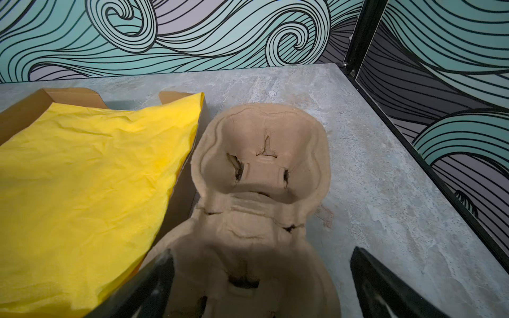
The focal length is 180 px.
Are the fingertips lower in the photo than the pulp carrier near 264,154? yes
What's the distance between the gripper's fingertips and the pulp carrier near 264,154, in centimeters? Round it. 11
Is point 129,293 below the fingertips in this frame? yes
